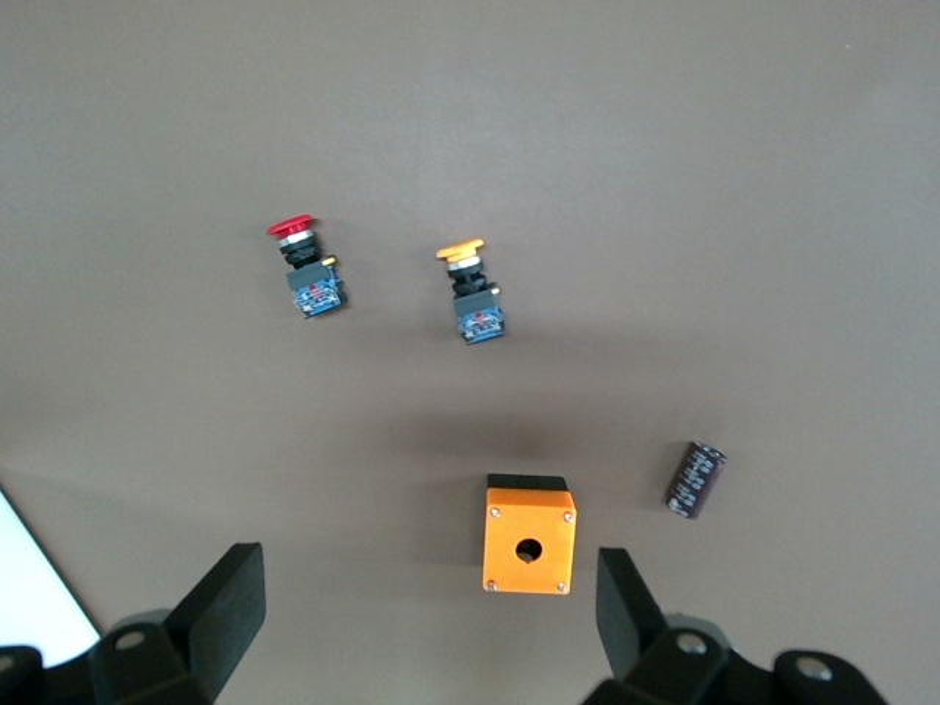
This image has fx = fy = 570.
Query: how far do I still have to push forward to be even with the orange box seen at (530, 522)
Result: about 28.3 centimetres
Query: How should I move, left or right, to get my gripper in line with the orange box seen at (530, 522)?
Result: right
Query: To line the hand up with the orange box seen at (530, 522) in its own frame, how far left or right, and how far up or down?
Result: 6.0 centimetres to the right, 10.9 centimetres down
